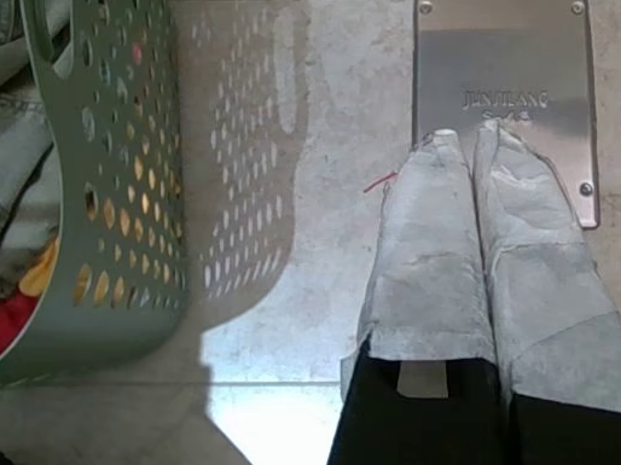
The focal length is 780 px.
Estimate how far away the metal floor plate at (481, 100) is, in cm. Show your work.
Actual size ≈ 15.5 cm
Edges: (412, 102), (593, 98)
Size in pixels = √((593 − 412)² + (102 − 98)²) = 181 px
Distance from the camera = focal length × actual size ÷ size in pixels = 780 × 15.5 ÷ 181 = 66.8 cm
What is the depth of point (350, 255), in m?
0.651
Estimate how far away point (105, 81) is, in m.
0.437
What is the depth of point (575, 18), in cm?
68.3
